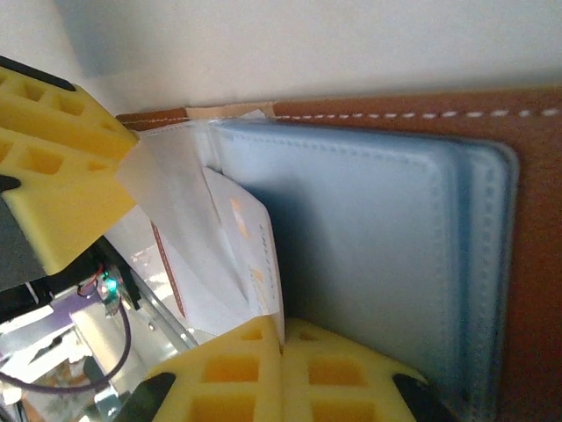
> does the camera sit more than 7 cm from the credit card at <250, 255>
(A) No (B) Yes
(B) Yes
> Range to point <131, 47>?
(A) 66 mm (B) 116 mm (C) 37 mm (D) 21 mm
(B) 116 mm
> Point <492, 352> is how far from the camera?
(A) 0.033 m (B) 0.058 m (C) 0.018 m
(B) 0.058 m
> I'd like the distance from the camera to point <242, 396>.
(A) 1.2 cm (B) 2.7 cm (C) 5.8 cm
(C) 5.8 cm
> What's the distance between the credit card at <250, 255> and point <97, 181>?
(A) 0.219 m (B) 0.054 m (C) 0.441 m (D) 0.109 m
(B) 0.054 m
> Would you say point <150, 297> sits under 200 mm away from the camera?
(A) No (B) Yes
(A) No
